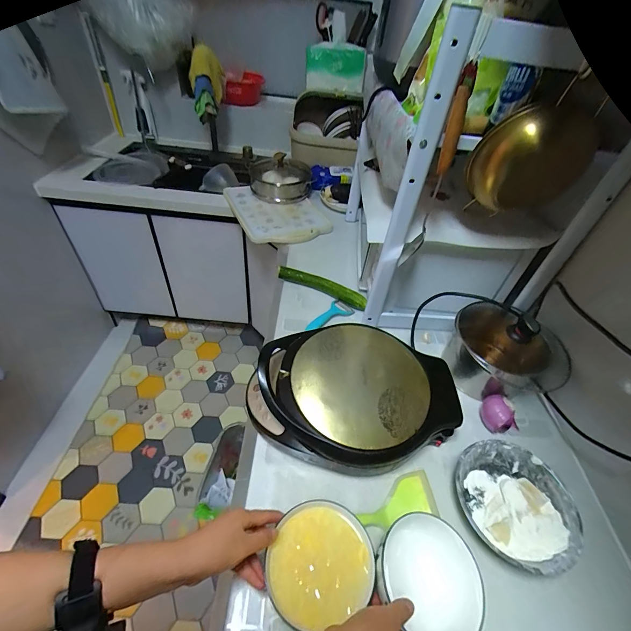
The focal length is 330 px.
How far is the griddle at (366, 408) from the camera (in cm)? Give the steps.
Endpoints: (244, 400), (459, 400)
Physical span ≈ 39.6 cm
Span in pixels = 459 − 244 = 215 px
Depth = focal length × physical span ÷ span in pixels = 330 × 39.6 ÷ 215 = 60.8 cm
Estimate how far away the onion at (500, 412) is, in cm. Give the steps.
Endpoints: (498, 394), (498, 433)
Physical span ≈ 7.6 cm
Span in pixels = 433 − 394 = 39 px
Depth = focal length × physical span ÷ span in pixels = 330 × 7.6 ÷ 39 = 64.3 cm
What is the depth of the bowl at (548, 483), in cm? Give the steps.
Endpoints: (463, 450), (576, 562)
Physical span ≈ 25.6 cm
Span in pixels = √((576 − 463)² + (562 − 450)²) = 159 px
Depth = focal length × physical span ÷ span in pixels = 330 × 25.6 ÷ 159 = 53.1 cm
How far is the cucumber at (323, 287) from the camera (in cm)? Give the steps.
Endpoints: (278, 268), (366, 304)
Physical span ≈ 25.3 cm
Span in pixels = √((366 − 278)² + (304 − 268)²) = 95 px
Depth = focal length × physical span ÷ span in pixels = 330 × 25.3 ÷ 95 = 87.9 cm
